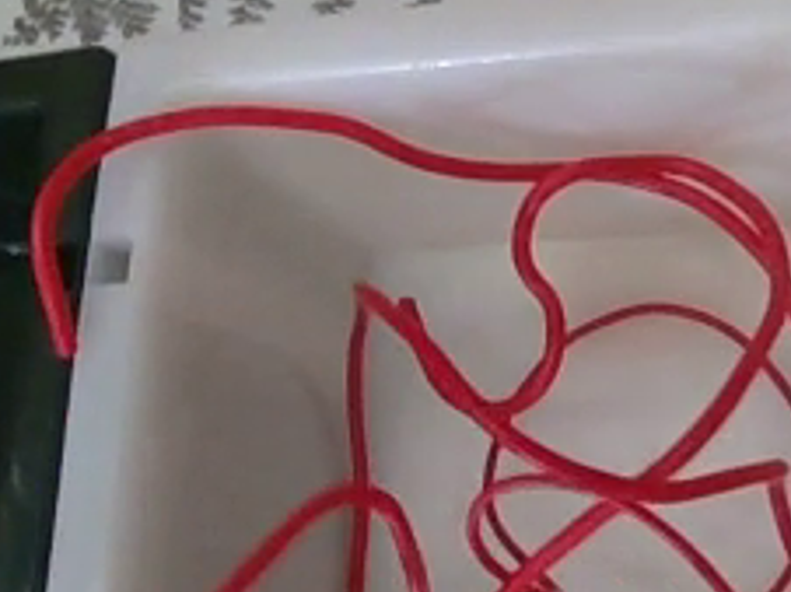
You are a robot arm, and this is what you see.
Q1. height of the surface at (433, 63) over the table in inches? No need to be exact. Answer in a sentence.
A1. Relative to the table, the height of the surface at (433, 63) is 3 inches.

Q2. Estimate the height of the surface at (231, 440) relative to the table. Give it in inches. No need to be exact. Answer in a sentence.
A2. Measured up from the table, the surface at (231, 440) is at 2 inches.

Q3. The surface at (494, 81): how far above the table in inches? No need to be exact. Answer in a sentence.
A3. Relative to the table, the height of the surface at (494, 81) is 3 inches.

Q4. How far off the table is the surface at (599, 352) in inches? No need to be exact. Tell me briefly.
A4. The surface at (599, 352) is 0 inches above the table.

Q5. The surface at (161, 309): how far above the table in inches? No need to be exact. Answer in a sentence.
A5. Measured up from the table, the surface at (161, 309) is at 3 inches.

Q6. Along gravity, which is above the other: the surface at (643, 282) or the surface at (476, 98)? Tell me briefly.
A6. The one that's higher is the surface at (476, 98).

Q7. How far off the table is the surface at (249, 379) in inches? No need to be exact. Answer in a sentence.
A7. Relative to the table, the height of the surface at (249, 379) is 2 inches.

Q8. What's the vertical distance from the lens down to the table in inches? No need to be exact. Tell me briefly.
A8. The camera is 9 inches above the table.

